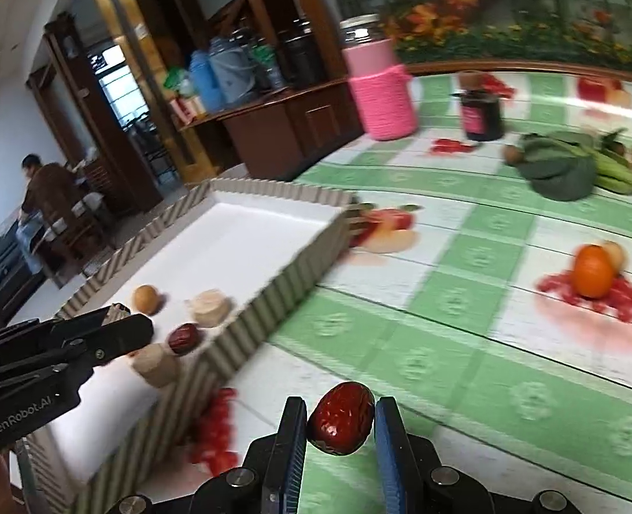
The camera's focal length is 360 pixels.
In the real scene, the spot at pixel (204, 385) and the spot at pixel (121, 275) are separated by 22 cm, point to point.
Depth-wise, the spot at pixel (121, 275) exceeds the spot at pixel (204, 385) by 15 cm.
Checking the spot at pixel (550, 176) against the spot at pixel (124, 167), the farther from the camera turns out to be the spot at pixel (124, 167).
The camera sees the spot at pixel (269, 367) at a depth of 22 cm.
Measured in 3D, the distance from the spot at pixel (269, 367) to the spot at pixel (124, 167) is 373 cm.
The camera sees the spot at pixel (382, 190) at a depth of 37 cm.
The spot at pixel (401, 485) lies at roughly 7 cm from the camera.
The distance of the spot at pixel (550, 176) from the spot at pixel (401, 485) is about 32 cm.
